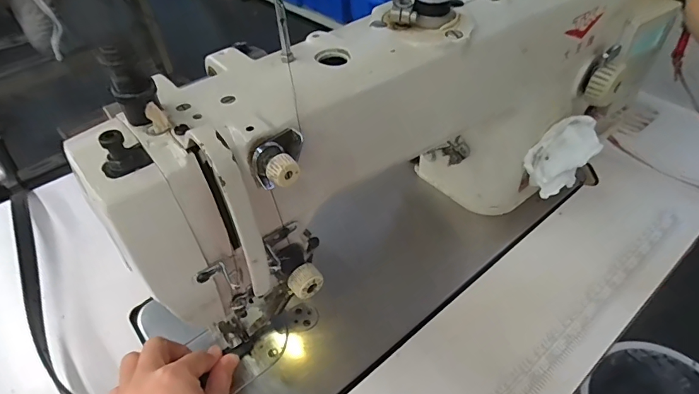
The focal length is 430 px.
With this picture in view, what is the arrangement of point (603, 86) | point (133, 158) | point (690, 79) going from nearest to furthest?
point (133, 158)
point (603, 86)
point (690, 79)

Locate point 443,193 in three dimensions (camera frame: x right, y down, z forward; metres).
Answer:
(0.105, -0.004, 0.482)

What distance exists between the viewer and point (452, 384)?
13.44 inches

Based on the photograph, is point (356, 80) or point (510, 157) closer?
point (356, 80)

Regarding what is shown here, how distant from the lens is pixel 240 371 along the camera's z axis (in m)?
0.352

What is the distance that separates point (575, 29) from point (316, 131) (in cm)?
23.7

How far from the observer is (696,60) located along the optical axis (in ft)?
1.366

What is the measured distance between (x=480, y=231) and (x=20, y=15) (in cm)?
142.9

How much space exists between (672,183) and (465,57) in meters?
0.340

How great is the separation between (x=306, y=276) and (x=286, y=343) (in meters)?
0.135

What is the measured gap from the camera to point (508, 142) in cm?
38.8

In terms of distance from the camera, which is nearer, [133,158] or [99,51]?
[133,158]

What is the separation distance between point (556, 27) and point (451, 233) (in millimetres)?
222

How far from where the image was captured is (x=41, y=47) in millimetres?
1275

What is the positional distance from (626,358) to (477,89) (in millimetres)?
797

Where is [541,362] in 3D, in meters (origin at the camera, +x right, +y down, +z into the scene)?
(0.154, 0.132, 0.348)

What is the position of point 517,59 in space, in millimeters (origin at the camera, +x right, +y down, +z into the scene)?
(120, -98, 309)

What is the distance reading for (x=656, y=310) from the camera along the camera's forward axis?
84.0 centimetres

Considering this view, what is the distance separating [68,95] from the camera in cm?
170.7

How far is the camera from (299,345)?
364 millimetres

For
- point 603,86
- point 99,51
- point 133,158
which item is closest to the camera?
point 133,158

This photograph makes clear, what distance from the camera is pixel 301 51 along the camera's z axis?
0.867 ft

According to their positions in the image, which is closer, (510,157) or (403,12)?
(403,12)
